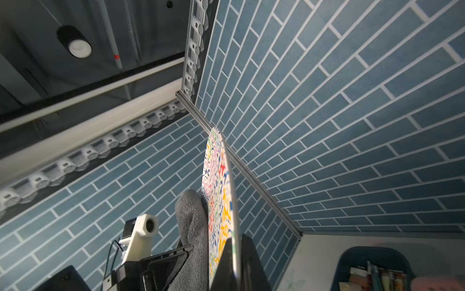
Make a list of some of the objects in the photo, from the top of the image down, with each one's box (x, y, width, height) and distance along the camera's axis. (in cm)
gray cloth: [168, 189, 41, 102], 24.1 cm
dark blue bin: [331, 246, 84, 45], 42.0 cm

